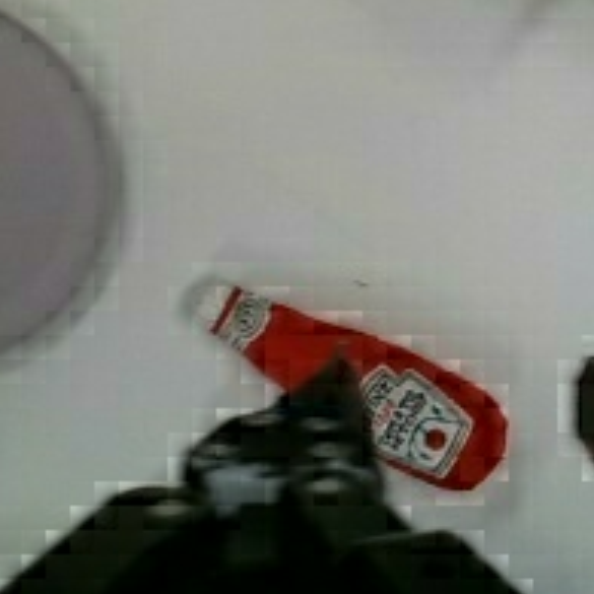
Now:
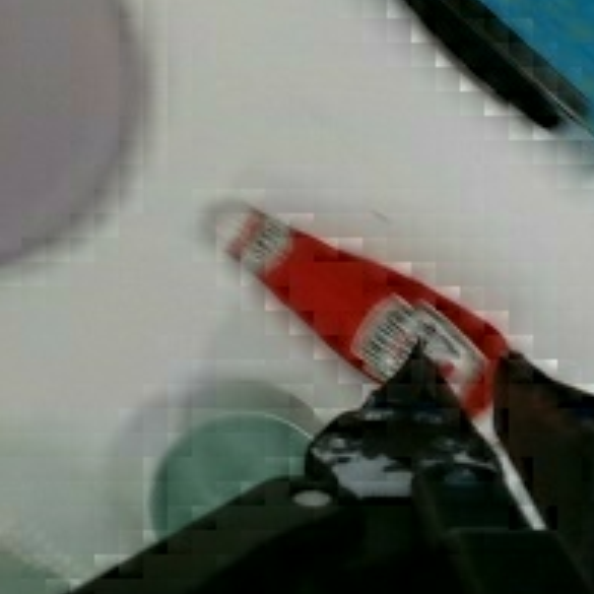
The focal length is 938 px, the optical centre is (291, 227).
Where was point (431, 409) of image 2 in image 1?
on the gripper
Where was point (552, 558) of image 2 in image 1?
on the gripper
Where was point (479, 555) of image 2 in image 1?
on the gripper
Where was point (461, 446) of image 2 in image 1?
on the gripper
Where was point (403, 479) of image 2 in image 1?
on the gripper
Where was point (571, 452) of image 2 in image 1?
on the gripper
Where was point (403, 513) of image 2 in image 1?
on the gripper
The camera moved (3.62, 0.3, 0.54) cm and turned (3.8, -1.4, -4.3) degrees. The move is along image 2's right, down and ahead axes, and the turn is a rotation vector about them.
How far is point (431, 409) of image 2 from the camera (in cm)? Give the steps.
Match in image 1: it moves with the camera, so can't triangulate
Estimated depth ≈ 14.1 cm
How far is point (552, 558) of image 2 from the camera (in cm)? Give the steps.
Match in image 1: it moves with the camera, so can't triangulate
Estimated depth ≈ 8.5 cm
